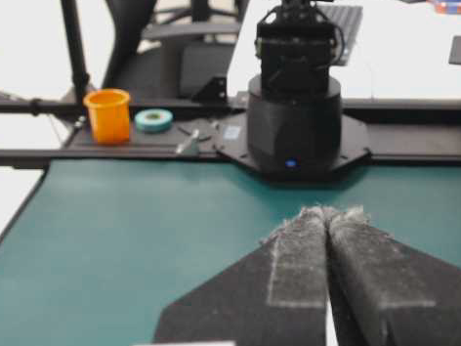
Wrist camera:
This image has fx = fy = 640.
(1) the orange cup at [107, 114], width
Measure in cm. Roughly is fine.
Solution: Close to 6 centimeters.
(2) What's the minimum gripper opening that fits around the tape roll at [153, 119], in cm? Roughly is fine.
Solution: 6 centimeters
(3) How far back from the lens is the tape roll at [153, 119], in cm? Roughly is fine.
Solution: That's 94 centimeters.
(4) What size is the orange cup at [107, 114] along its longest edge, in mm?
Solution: 83 millimeters end to end.
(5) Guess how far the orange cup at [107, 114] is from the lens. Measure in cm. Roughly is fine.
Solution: It's roughly 87 centimeters from the lens.
